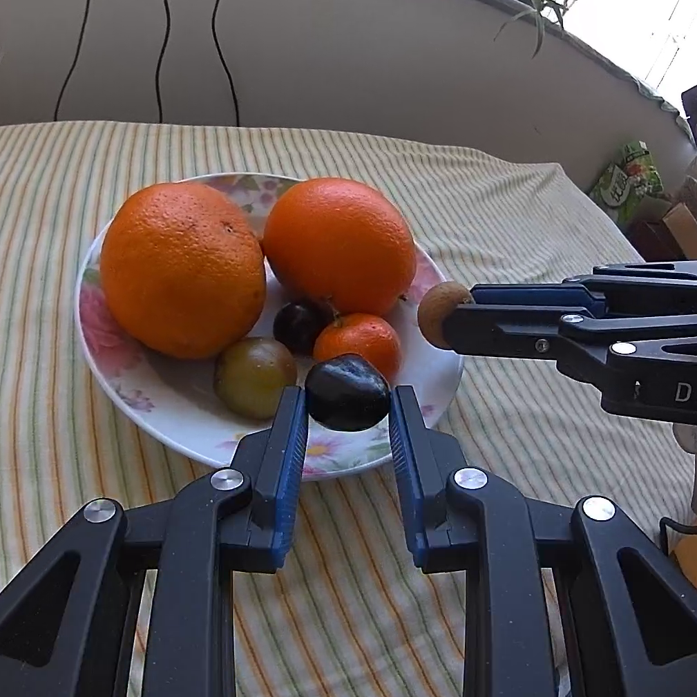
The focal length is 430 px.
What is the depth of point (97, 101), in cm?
38.5
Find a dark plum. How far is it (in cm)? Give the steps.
Location: (347, 401)
Edges: (306, 393), (390, 393)
Apparent span = 390 - 306 = 84 px
True span ≈ 2.4 cm
Depth = focal length · true span / apparent span = 430 · 2.4 / 84 = 12.3 cm
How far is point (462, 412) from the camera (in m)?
0.206
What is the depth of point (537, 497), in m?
0.182
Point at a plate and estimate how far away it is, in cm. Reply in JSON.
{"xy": [164, 396], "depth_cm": 14.3}
